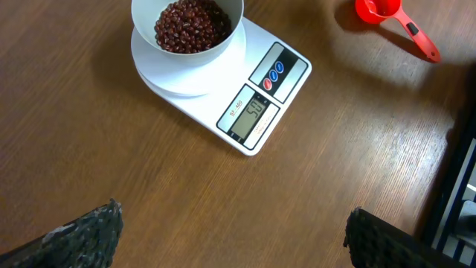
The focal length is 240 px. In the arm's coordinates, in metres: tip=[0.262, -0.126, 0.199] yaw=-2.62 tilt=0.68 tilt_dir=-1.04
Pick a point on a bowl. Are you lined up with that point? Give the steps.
Bowl: at (202, 58)
Where the gripper would land if it went straight down: (238, 198)
Offset right in the picture: about -0.041 m
Offset up in the picture: about 0.150 m
Picture right, in the arm's axes = (cos(yaw), sin(yaw)) = (cos(-2.62), sin(-2.62)) = (-0.867, -0.498)
Picture up, in the arm's axes = (-sin(yaw), cos(yaw)) = (0.498, -0.867)
Move = offset right * picture right + offset up * picture up = -0.041 * (-0.867, -0.498) + 0.150 * (0.498, -0.867) = (0.110, -0.110) m
New position = tip + move = (0.262, -0.126) + (0.110, -0.110) = (0.372, -0.236) m
Length of the move = sqrt(0.110^2 + (-0.110)^2) = 0.156 m
Lined up (within 0.02 m)? 0.156 >= 0.02, so no
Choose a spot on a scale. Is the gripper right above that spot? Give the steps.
Scale: at (235, 92)
Where the gripper would land if it went straight down: (238, 198)
Offset right in the picture: about -0.005 m
Offset up in the picture: about 0.130 m
Picture right, in the arm's axes = (cos(yaw), sin(yaw)) = (cos(-2.62), sin(-2.62)) = (-0.867, -0.498)
Picture up, in the arm's axes = (-sin(yaw), cos(yaw)) = (0.498, -0.867)
Move = offset right * picture right + offset up * picture up = -0.005 * (-0.867, -0.498) + 0.130 * (0.498, -0.867) = (0.069, -0.110) m
New position = tip + move = (0.262, -0.126) + (0.069, -0.110) = (0.331, -0.236) m
Length of the move = sqrt(0.069^2 + (-0.110)^2) = 0.130 m
Lined up (within 0.02 m)? 0.130 >= 0.02, so no
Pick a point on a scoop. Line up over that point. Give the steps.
Scoop: at (379, 11)
Where the gripper would land if it went straight down: (238, 198)
Offset right in the picture: about 0.205 m
Offset up in the picture: about 0.267 m
Picture right, in the arm's axes = (cos(yaw), sin(yaw)) = (cos(-2.62), sin(-2.62)) = (-0.867, -0.498)
Picture up, in the arm's axes = (-sin(yaw), cos(yaw)) = (0.498, -0.867)
Move = offset right * picture right + offset up * picture up = 0.205 * (-0.867, -0.498) + 0.267 * (0.498, -0.867) = (-0.045, -0.334) m
New position = tip + move = (0.262, -0.126) + (-0.045, -0.334) = (0.217, -0.460) m
Length of the move = sqrt((-0.045)^2 + (-0.334)^2) = 0.337 m
Lined up before moving (within 0.02 m)? 0.337 >= 0.02, so no
